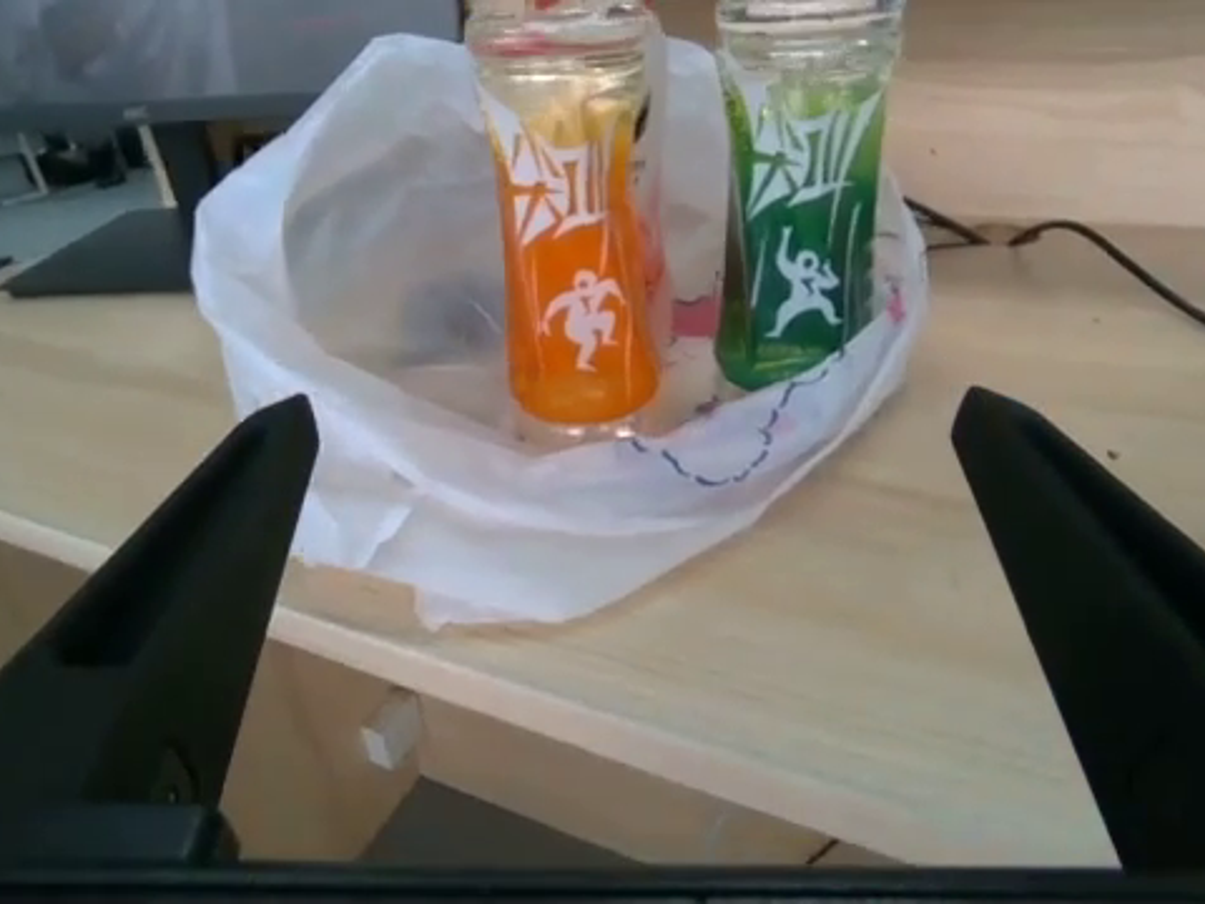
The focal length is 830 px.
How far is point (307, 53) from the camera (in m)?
0.569
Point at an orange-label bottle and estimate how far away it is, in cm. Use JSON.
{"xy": [581, 347], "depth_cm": 33.4}
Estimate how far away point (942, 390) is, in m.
0.383
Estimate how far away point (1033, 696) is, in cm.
24.0
